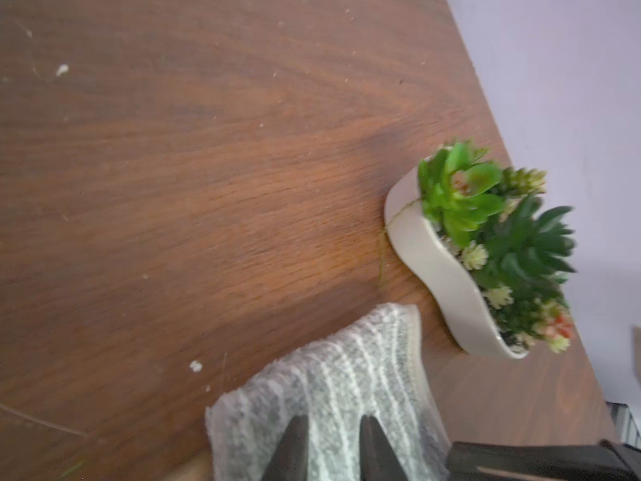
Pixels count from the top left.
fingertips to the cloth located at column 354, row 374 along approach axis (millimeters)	41
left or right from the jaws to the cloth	right
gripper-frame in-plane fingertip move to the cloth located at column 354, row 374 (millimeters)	12 right; 31 down
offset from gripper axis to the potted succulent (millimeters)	101 right; 11 up
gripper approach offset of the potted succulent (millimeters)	97
